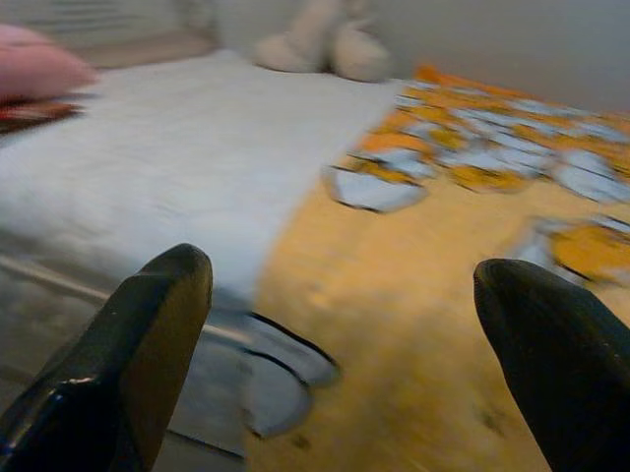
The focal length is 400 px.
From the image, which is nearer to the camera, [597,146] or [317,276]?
[317,276]

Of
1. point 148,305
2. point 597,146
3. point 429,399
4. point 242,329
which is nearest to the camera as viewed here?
point 148,305

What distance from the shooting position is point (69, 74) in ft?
2.674

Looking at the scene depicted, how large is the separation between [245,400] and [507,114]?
0.949m

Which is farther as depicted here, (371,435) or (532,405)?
(371,435)

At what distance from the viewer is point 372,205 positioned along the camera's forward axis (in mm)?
519

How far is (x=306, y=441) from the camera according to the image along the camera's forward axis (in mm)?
437

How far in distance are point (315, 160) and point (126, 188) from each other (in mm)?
286

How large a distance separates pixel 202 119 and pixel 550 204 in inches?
25.30

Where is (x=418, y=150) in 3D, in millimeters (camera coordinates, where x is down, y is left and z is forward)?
(-145, -182, 701)

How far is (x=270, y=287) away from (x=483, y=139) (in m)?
0.605

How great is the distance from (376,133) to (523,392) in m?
0.745

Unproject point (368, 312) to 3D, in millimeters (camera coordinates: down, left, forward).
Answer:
(77, -52, 391)

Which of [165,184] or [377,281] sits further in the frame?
[165,184]

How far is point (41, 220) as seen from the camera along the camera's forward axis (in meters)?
0.512

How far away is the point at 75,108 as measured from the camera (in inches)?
30.43

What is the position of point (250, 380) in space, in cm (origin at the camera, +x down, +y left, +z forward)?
(16.5, 7.3, 45.0)

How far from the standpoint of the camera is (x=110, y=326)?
63 mm

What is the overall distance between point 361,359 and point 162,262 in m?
0.335

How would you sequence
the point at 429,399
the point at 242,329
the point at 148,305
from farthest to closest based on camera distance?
the point at 242,329 → the point at 429,399 → the point at 148,305

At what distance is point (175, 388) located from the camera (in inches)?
3.04

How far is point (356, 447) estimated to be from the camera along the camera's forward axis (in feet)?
1.344

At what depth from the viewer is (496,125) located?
0.927 m
